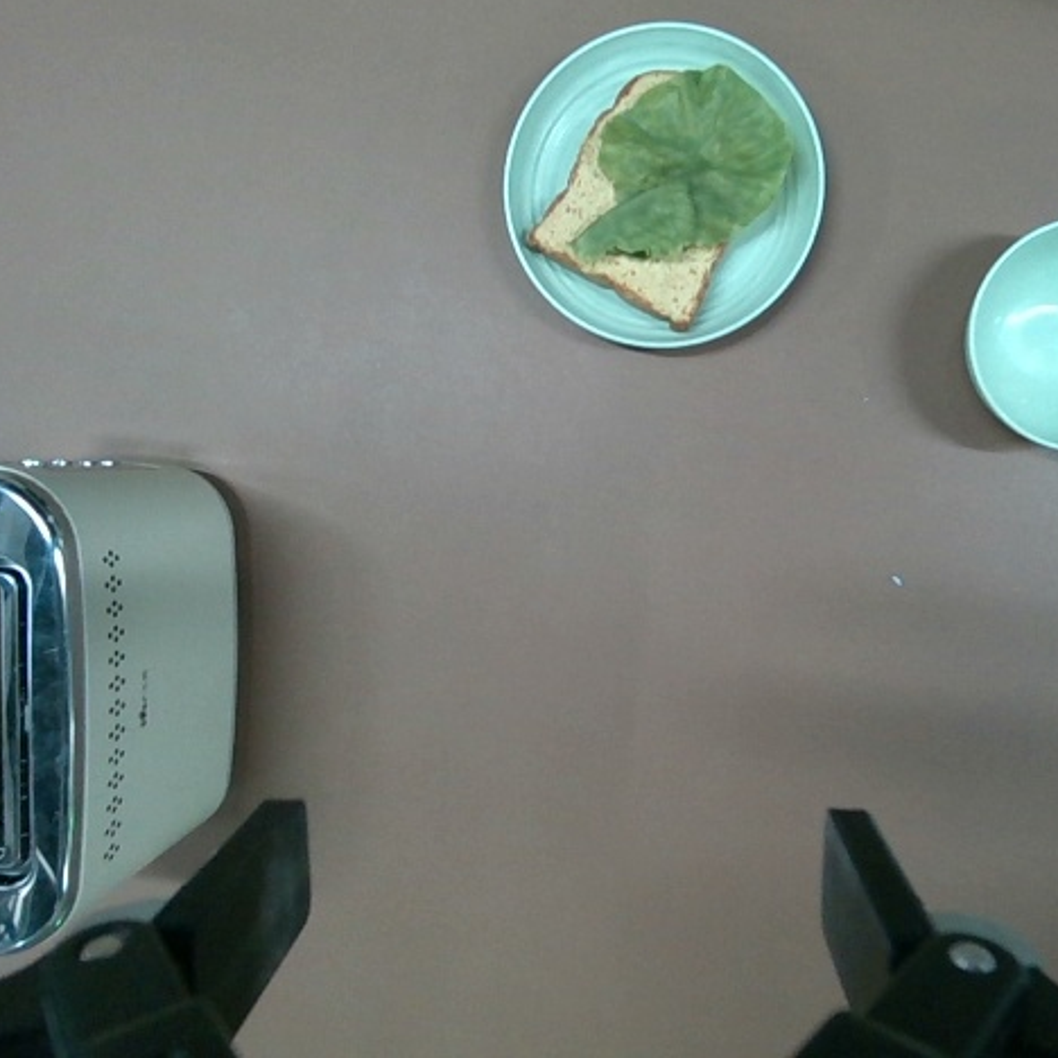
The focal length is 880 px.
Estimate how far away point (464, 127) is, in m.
0.57
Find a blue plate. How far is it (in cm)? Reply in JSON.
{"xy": [762, 261], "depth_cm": 55.2}
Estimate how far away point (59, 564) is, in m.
0.42
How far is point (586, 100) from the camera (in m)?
0.56
